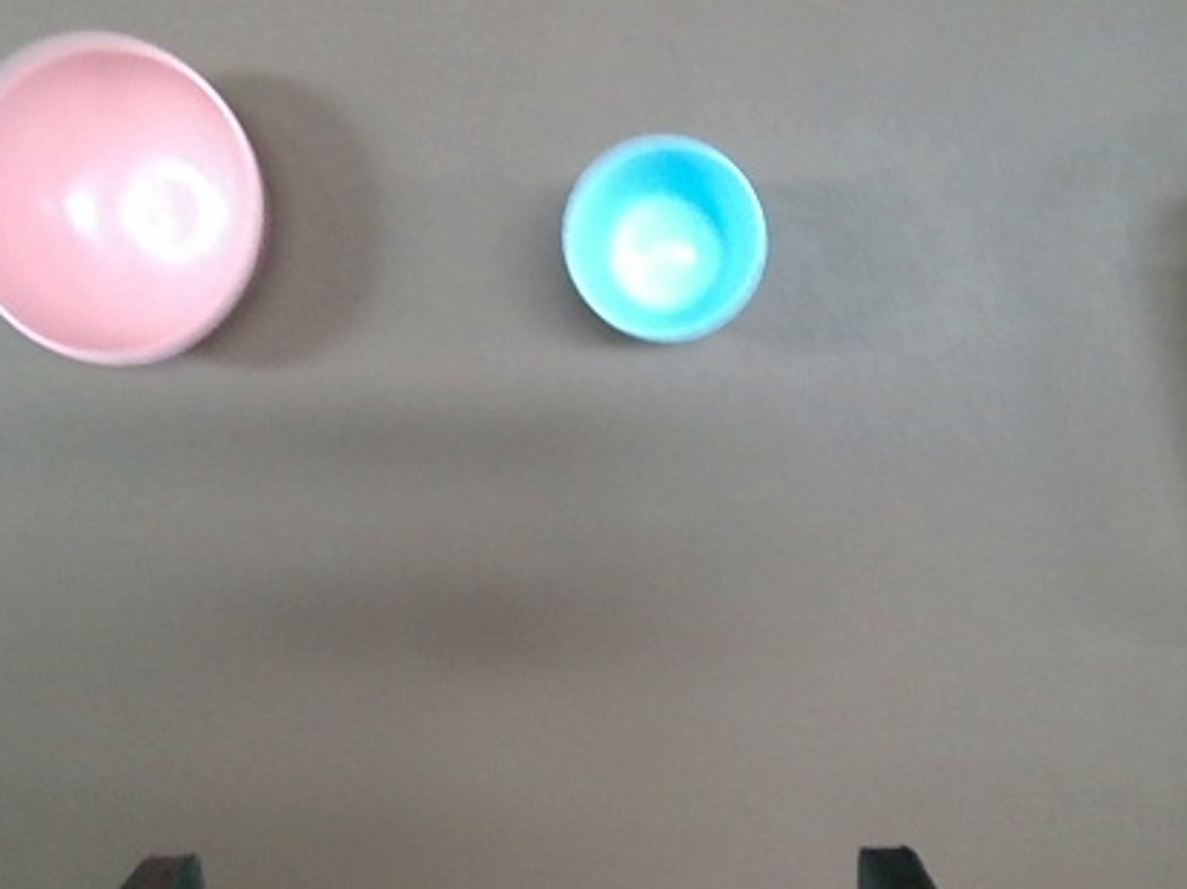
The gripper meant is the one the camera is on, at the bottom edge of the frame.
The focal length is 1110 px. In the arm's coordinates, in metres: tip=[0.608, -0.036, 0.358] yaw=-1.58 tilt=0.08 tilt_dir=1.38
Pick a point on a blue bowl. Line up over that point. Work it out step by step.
Blue bowl: at (663, 219)
Where the gripper would land: (641, 509)
Gap right in the picture: about 0.012 m
Gap up in the picture: about 0.133 m
Picture right, in the arm's axes = (cos(yaw), sin(yaw)) = (cos(-1.58), sin(-1.58)) = (-0.009, -1.000)
Picture up, in the arm's axes = (-sin(yaw), cos(yaw)) = (1.000, -0.009)
Move = gap right * picture right + gap up * picture up = 0.012 * (-0.009, -1.000) + 0.133 * (1.000, -0.009) = (0.133, -0.013) m
New position = tip + move = (0.608, -0.036) + (0.133, -0.013) = (0.741, -0.049) m
Distance to move = sqrt(0.133^2 + (-0.013)^2) = 0.134 m
Lined up already (within 0.02 m)? 0.134 >= 0.02, so no
